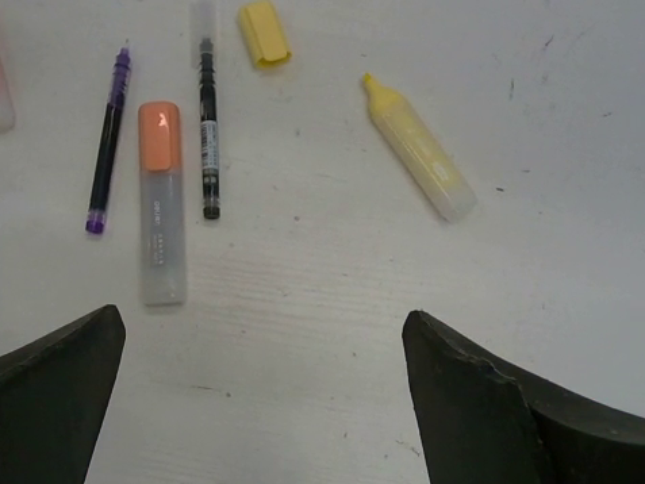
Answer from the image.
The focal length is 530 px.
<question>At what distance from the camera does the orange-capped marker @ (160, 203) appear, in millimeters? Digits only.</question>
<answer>294</answer>
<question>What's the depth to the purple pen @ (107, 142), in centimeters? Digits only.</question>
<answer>30.0</answer>
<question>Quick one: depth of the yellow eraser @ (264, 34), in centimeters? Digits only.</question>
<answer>32.0</answer>
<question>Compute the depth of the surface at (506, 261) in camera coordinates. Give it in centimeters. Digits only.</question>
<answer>32.0</answer>
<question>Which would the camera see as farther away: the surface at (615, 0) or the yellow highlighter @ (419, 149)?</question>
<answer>surface at (615, 0)</answer>
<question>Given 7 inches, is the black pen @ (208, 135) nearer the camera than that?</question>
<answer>No.</answer>
